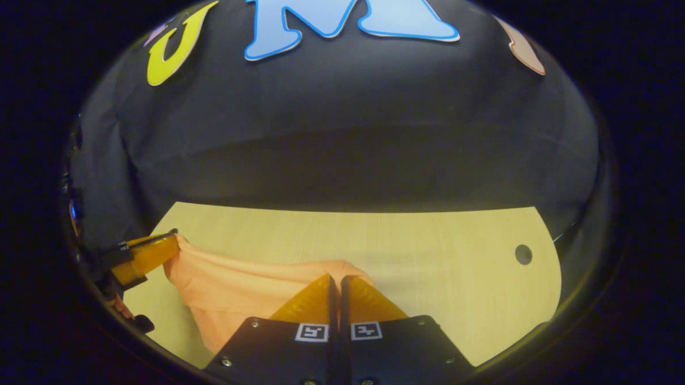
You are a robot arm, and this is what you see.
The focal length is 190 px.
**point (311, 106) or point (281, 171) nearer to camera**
point (311, 106)

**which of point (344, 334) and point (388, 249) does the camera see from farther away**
point (388, 249)

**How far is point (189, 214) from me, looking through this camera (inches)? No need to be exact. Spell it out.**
sixteen inches

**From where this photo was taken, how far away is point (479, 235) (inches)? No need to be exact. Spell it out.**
eleven inches

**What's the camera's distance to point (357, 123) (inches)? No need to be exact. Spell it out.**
eleven inches

